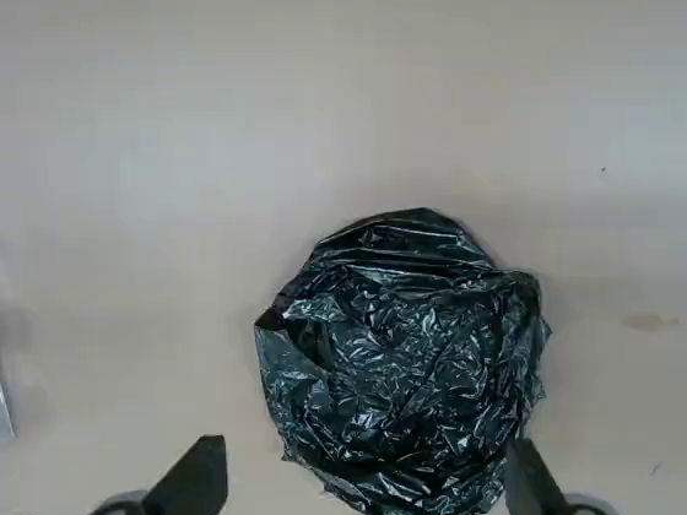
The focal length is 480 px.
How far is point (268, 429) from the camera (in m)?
0.608
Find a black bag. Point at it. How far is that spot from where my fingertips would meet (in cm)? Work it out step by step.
Where the fingertips would meet: pixel (369, 445), depth: about 15.6 cm
Black bag: pixel (399, 348), depth: about 56.4 cm
Forward = object depth - fingertip depth = 56.4 - 15.6 = 40.8 cm
Right of the fingertips: about 1.4 cm
Down from the fingertips: about 1.7 cm
Straight-line distance = sqrt(forward^2 + right^2 + down^2) = sqrt(40.8^2 + 1.4^2 + 1.7^2) = 40.9 cm
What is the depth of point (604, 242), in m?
0.558
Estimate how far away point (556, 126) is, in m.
0.529
